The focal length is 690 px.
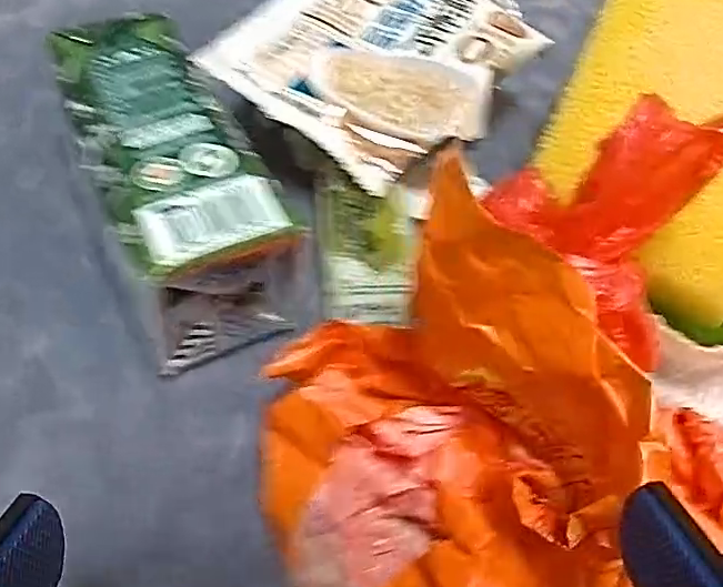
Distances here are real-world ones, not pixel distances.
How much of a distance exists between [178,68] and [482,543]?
16.1 cm

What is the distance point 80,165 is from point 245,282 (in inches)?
3.29

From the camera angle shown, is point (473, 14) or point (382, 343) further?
point (473, 14)

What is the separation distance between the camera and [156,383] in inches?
7.44

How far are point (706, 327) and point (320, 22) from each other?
17.0cm

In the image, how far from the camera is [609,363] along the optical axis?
11.3 cm

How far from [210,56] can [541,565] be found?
0.597ft

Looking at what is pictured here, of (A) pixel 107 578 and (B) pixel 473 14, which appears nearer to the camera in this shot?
(A) pixel 107 578

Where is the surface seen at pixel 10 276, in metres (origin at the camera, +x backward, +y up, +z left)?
(-0.203, 0.005, 0.115)

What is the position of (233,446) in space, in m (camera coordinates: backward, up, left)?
(-0.181, -0.042, 0.035)

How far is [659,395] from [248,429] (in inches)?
4.50

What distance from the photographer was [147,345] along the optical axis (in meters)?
0.19

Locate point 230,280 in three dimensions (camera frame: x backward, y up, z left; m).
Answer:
(-0.172, 0.003, 0.033)

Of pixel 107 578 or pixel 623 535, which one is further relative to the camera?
pixel 107 578

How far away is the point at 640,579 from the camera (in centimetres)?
10.4

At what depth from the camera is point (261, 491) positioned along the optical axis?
174mm

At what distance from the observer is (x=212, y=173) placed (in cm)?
17.3

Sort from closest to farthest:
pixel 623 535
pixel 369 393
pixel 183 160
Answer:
pixel 623 535
pixel 369 393
pixel 183 160

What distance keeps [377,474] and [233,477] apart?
46mm

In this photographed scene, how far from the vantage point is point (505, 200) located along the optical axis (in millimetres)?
175

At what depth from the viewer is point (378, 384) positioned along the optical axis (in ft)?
0.50

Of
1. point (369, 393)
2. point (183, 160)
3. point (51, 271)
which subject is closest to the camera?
point (369, 393)

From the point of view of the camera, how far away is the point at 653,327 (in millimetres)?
165
